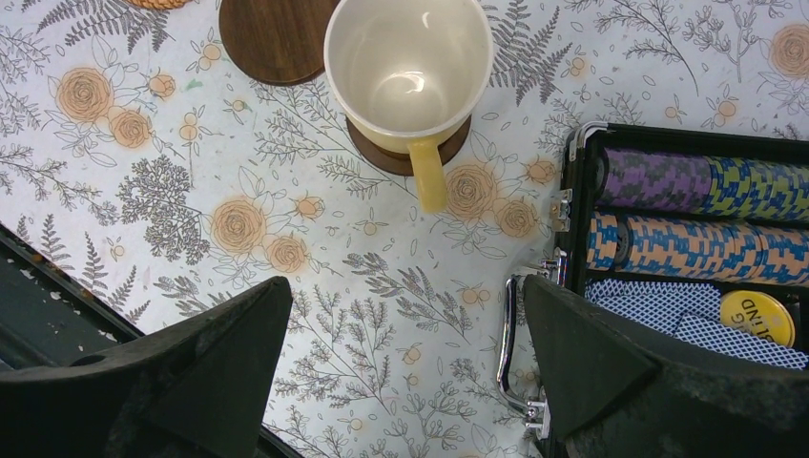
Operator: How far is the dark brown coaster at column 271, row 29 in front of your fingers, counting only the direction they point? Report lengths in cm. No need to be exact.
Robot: 22 cm.
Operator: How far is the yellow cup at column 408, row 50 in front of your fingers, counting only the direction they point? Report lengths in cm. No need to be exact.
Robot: 18 cm.
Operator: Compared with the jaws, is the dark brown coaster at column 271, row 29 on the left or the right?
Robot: Left.
